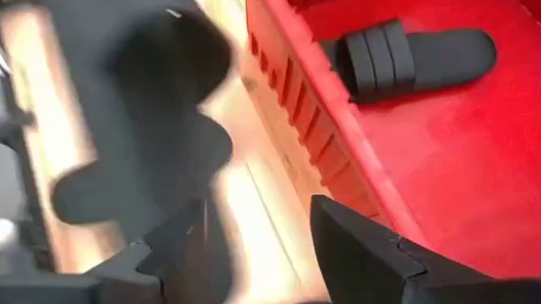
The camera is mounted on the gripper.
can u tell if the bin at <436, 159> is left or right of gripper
right
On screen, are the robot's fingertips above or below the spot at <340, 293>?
above
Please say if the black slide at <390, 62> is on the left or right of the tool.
right
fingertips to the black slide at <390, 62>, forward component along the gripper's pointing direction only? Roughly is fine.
roughly 34 centimetres
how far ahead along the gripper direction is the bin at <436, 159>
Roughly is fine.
roughly 31 centimetres
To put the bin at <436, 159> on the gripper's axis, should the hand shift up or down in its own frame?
down
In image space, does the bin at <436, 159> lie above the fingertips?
yes
